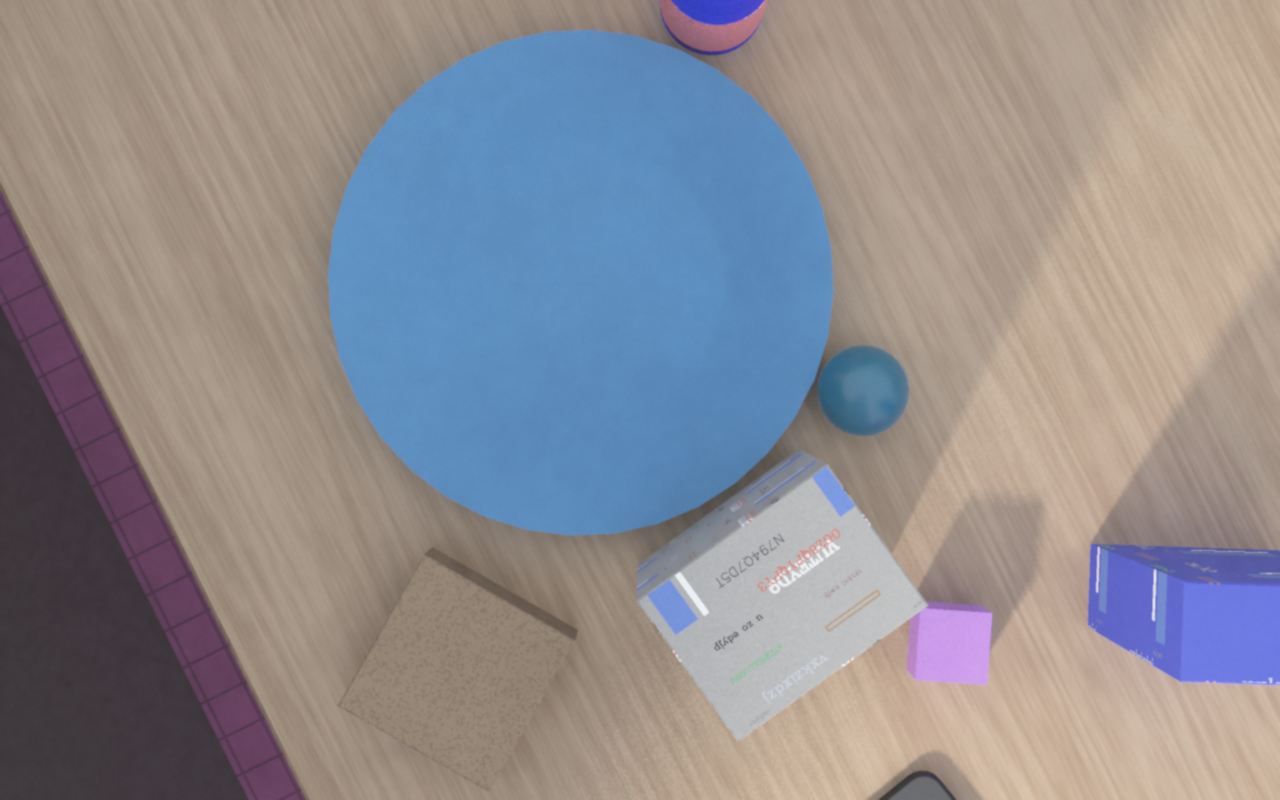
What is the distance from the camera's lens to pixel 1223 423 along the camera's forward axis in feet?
3.40

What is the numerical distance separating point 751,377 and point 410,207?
0.18 meters

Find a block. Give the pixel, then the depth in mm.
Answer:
(950,643), 1006 mm

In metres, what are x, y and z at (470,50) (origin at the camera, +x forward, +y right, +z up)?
(1.036, -0.081, 0.166)

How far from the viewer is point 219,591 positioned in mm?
1040

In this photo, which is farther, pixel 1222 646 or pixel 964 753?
pixel 964 753

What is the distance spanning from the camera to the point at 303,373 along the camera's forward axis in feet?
3.41

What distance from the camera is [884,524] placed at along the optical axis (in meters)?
1.04

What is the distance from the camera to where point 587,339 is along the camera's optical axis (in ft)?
3.39

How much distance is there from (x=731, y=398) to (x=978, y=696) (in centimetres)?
18.6

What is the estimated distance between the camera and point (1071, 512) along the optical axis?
1.04 m

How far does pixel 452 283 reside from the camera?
3.391 feet

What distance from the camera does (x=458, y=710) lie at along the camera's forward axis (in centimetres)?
99.9

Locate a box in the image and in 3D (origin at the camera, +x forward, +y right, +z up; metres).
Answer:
(774, 591), at (0.877, 0.054, -0.077)

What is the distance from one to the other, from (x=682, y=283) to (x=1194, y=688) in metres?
0.31

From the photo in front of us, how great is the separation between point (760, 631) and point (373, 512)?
0.24m

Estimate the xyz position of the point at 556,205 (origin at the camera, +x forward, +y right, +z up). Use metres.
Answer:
(1.033, -0.040, 0.092)
